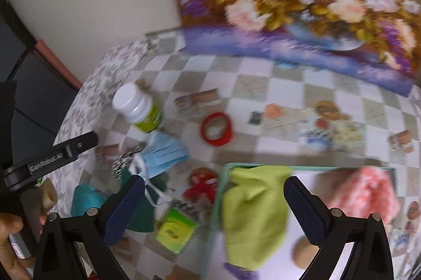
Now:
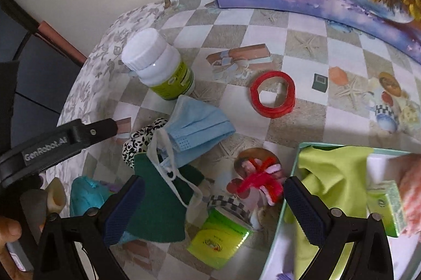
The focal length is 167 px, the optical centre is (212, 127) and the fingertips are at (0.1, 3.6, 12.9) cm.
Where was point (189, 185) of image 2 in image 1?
[156, 190]
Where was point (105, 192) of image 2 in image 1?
[101, 196]
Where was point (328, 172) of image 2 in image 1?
[253, 185]
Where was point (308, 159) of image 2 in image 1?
[236, 175]
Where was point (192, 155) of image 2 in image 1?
[157, 171]
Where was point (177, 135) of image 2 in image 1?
[148, 158]
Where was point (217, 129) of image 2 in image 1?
[175, 154]
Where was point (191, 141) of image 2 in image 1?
[156, 162]
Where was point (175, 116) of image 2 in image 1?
[148, 145]
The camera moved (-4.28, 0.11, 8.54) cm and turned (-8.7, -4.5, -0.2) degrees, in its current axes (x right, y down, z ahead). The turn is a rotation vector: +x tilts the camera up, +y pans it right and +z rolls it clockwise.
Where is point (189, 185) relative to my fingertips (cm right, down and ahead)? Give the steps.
Same point in image 1: (156, 190)
Lens distortion: too large to triangulate
Depth: about 15.5 cm
Right of the camera: about -2.2 cm
Down from the camera: about 5.7 cm
Offset = (right, down, depth) - fingertips = (-2.2, 5.7, 15.5) - (0.1, 3.6, 12.9) = (-2.3, 2.1, 2.6) cm
If I closed now, would that point be between the fingertips? no
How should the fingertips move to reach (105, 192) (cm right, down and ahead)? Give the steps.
Same point in image 1: (101, 196)
Lens distortion: too large to triangulate
Depth: about 15.0 cm
Right of the camera: about -12.1 cm
Down from the camera: about 7.4 cm
Offset = (right, down, depth) - fingertips = (-12.1, 7.4, 15.0) - (0.1, 3.6, 12.9) = (-12.2, 3.8, 2.1) cm
If I closed now, would that point be between the fingertips? no
